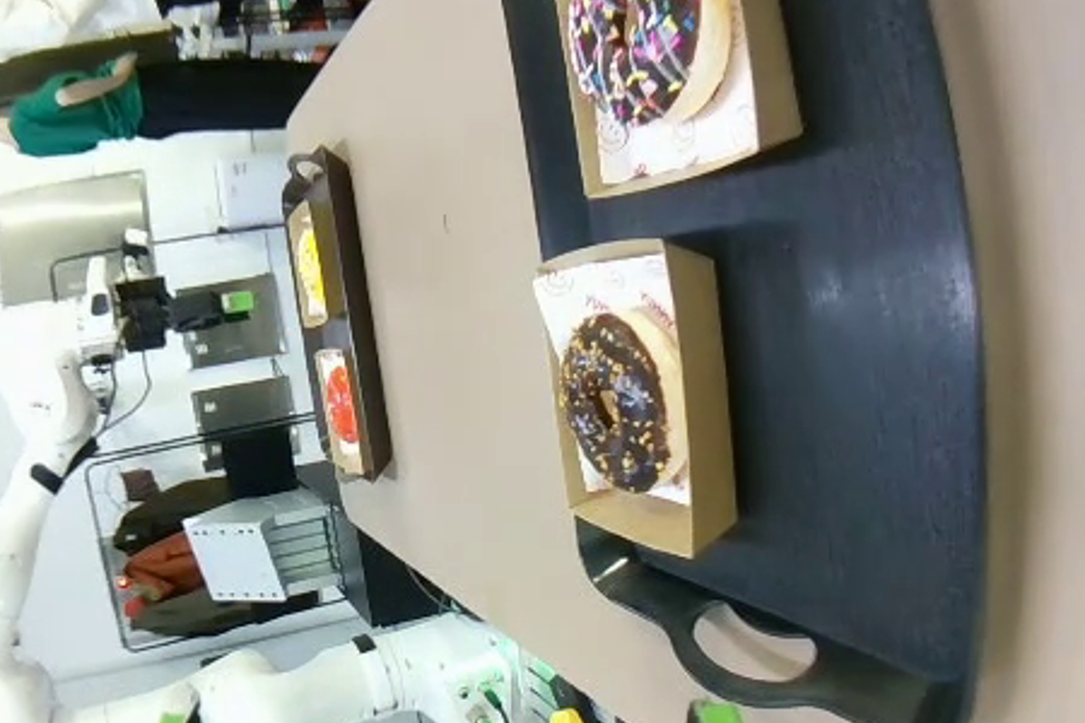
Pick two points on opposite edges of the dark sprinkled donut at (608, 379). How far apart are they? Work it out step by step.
Real size ≈ 9.0 cm
Edge pixels: (596, 317), (630, 490)
Apparent size = √((630 - 596)² + (490 - 317)²) = 176 px
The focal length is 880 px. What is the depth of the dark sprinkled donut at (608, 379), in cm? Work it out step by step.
Distance from the camera = focal length × real size / apparent size = 880 × 9.0 / 176 = 45.0 cm
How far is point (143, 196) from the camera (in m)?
3.968
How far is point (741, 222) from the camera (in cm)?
35.5
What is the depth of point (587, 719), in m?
0.945
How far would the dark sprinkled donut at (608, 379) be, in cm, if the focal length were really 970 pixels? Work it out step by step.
Distance from the camera = focal length × real size / apparent size = 970 × 9.0 / 176 = 49.6 cm
